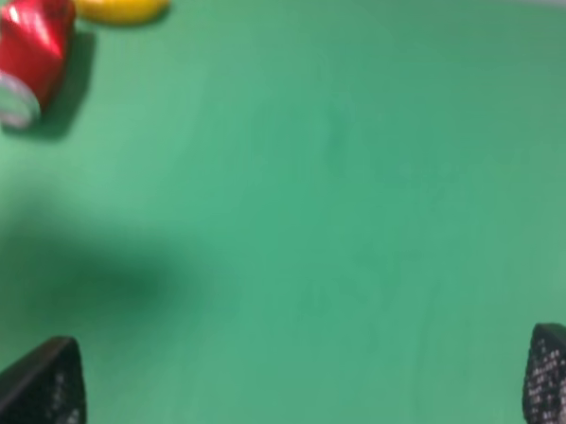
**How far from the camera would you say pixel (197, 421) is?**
35.0 centimeters

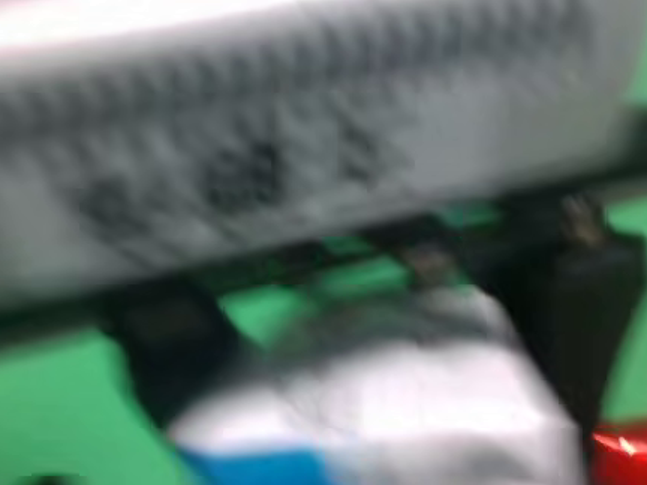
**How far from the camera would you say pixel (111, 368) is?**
41.1 centimeters

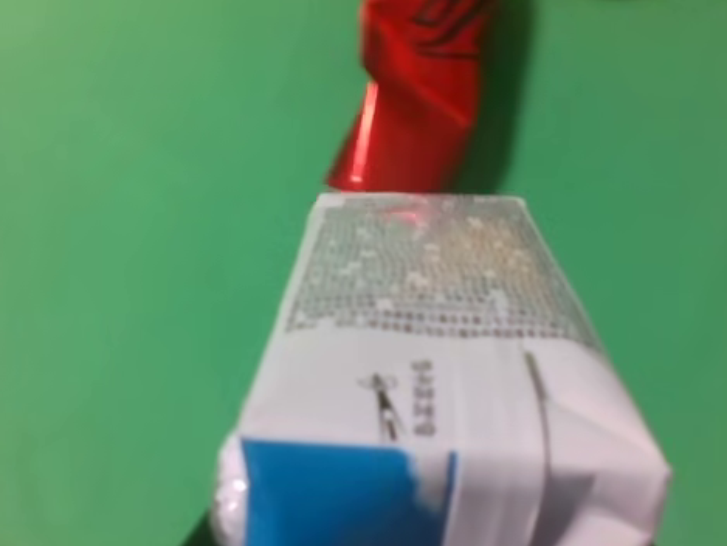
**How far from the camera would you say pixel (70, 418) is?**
48.7 centimeters

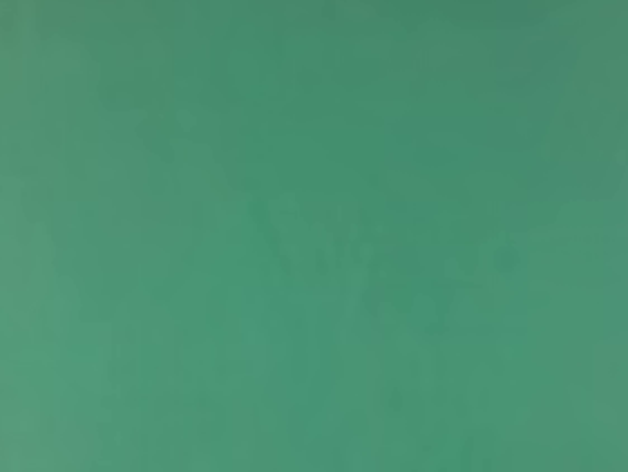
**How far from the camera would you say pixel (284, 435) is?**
43.7 centimeters

